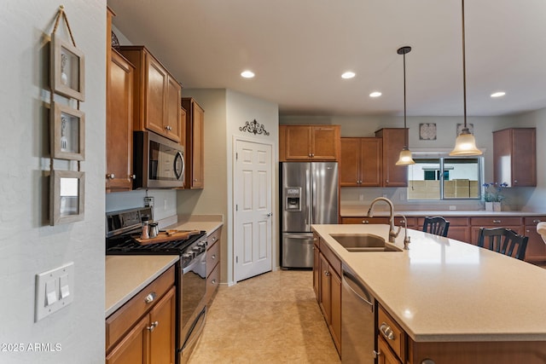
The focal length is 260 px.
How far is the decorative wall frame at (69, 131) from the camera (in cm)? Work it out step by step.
Opposite edges: (66, 105), (66, 160)
Real size ≈ 14.2 cm
Size in pixels = 160 - 105 = 55 px
Distance from the camera = focal length * real size / size in pixels = 260 * 14.2 / 55 = 67.1 cm
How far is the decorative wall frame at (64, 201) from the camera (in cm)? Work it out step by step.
Opposite edges: (67, 170), (66, 222)
Real size ≈ 13.5 cm
Size in pixels = sqrt((67 - 66)^2 + (222 - 170)^2) = 52 px
Distance from the camera = focal length * real size / size in pixels = 260 * 13.5 / 52 = 67.5 cm
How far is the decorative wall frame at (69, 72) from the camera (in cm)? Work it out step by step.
Opposite edges: (53, 34), (83, 101)
Real size ≈ 19.1 cm
Size in pixels = sqrt((83 - 53)^2 + (101 - 34)^2) = 73 px
Distance from the camera = focal length * real size / size in pixels = 260 * 19.1 / 73 = 68.0 cm
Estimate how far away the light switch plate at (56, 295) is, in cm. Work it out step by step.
Opposite edges: (73, 262), (35, 321)
Real size ≈ 17.5 cm
Size in pixels = sqrt((73 - 35)^2 + (321 - 262)^2) = 70 px
Distance from the camera = focal length * real size / size in pixels = 260 * 17.5 / 70 = 65.0 cm
